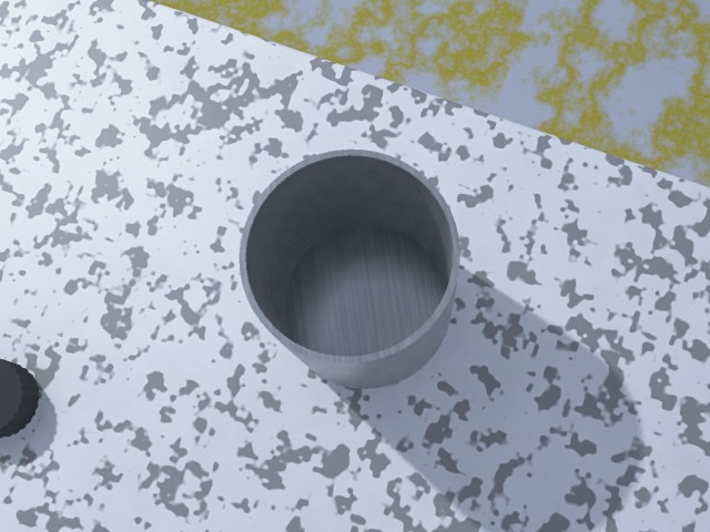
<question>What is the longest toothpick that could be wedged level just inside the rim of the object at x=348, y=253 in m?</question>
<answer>0.083</answer>
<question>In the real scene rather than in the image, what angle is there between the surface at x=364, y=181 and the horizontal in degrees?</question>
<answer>89</answer>
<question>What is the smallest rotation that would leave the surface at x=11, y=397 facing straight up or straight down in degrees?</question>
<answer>0</answer>
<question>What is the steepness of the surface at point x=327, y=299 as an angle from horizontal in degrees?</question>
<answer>0</answer>
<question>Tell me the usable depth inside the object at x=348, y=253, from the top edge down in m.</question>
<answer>0.093</answer>
